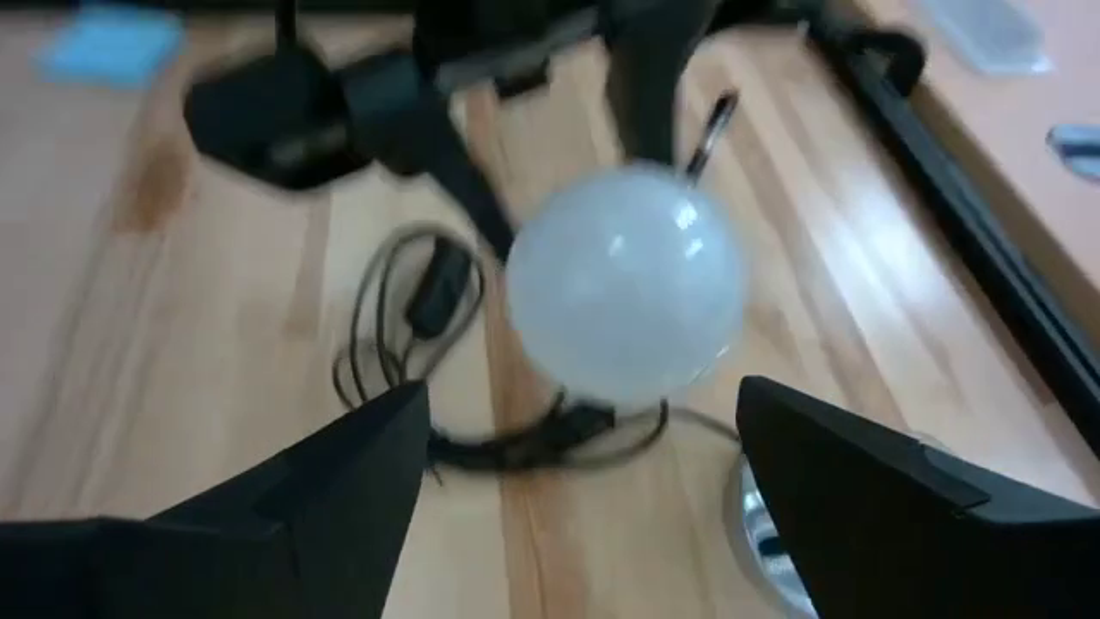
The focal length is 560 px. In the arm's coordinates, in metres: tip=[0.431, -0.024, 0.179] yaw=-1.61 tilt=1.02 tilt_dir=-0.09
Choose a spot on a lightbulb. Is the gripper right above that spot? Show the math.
Lightbulb: pixel (624, 272)
Where the gripper would land: (542, 591)
Offset right in the image ≈ 0.009 m
Offset up in the image ≈ 0.038 m
Image right, in the arm's axes = (cos(yaw), sin(yaw)) = (cos(-1.61), sin(-1.61)) = (-0.039, -0.999)
Image up, in the arm's axes = (-sin(yaw), cos(yaw)) = (0.999, -0.039)
Move = offset right × image right + offset up × image up = 0.009 × (-0.039, -0.999) + 0.038 × (0.999, -0.039) = (0.038, -0.010) m
New position = tip + move = (0.431, -0.024) + (0.038, -0.010) = (0.469, -0.034) m
Distance to move = √(0.038² + (-0.010)²) = 0.039 m
Lined up (within 0.02 m)? 0.039 ≥ 0.02, so no
